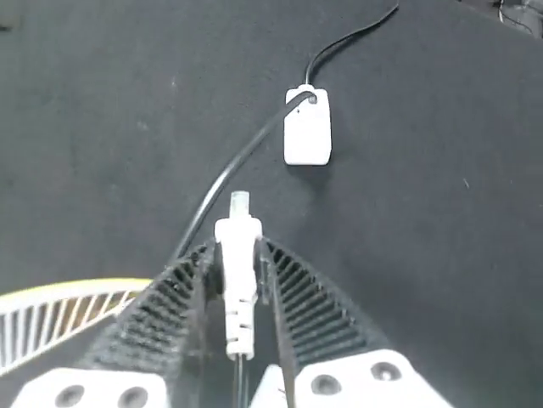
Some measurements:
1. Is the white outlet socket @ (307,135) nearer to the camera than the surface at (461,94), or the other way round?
The white outlet socket @ (307,135) is nearer.
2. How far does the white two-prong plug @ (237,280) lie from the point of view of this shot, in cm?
12.1cm or so.
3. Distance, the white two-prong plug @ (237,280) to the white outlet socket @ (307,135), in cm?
Close to 13.0cm.
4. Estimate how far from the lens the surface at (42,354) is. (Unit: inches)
Maybe 8.0in.
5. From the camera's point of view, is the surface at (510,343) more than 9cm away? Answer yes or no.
Yes.
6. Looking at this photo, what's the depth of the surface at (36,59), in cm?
It's 27.5cm away.
